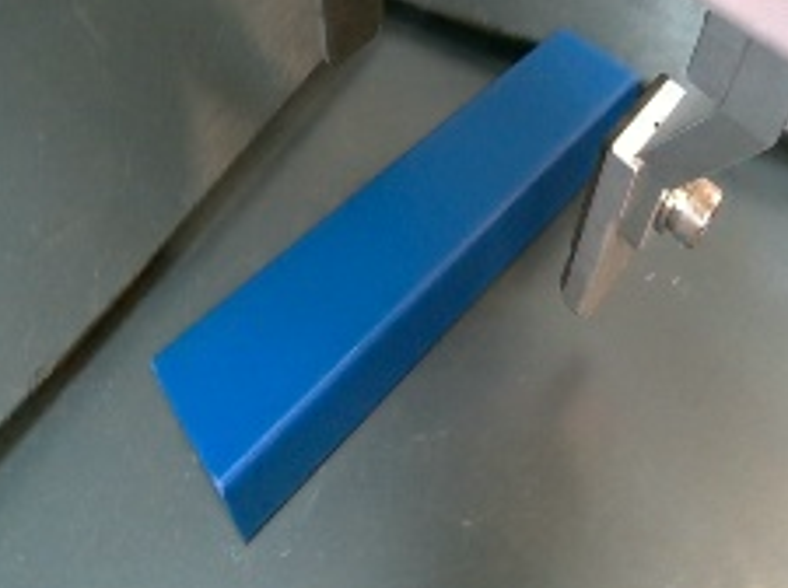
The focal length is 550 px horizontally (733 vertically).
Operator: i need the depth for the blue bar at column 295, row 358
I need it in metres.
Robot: 0.12
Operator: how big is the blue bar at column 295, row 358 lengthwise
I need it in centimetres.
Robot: 14
